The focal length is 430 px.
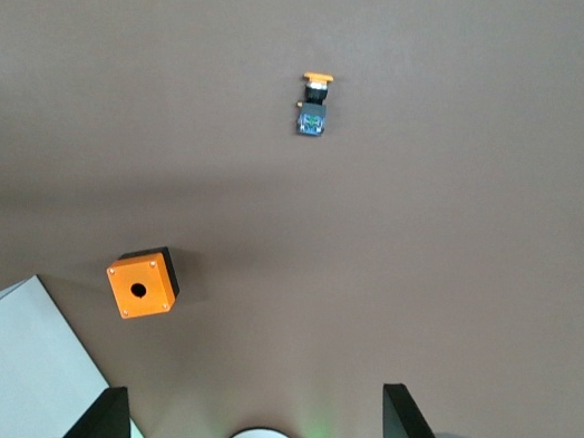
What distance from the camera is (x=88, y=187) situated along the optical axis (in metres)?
0.62

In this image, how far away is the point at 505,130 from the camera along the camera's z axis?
605mm

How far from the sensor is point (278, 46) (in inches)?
22.58

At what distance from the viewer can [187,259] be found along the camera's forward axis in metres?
0.65

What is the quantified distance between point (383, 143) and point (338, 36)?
0.15 m

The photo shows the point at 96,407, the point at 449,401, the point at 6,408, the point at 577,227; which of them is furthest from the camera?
the point at 449,401

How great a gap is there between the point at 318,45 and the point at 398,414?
53.1 centimetres

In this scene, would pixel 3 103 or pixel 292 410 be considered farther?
pixel 292 410

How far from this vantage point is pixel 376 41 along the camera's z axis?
0.57m

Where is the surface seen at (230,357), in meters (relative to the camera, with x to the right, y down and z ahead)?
(-0.101, 0.225, 0.692)

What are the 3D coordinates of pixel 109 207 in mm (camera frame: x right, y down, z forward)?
(-267, -16, 626)

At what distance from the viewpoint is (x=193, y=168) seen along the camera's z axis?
2.012ft

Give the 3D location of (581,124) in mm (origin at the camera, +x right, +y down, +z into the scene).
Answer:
(400, -131, 603)

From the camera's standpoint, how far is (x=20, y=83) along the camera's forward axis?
0.58m

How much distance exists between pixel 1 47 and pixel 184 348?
499 mm

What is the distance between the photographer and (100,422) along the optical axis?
0.12m

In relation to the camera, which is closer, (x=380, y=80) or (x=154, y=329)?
(x=380, y=80)

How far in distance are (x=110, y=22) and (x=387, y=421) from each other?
0.60 meters

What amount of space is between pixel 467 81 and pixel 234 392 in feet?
1.95

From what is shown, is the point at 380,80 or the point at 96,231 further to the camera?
the point at 96,231

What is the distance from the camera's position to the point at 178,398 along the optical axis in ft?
2.34

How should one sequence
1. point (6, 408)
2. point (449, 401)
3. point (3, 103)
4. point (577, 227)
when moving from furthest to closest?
point (449, 401) > point (577, 227) > point (3, 103) > point (6, 408)
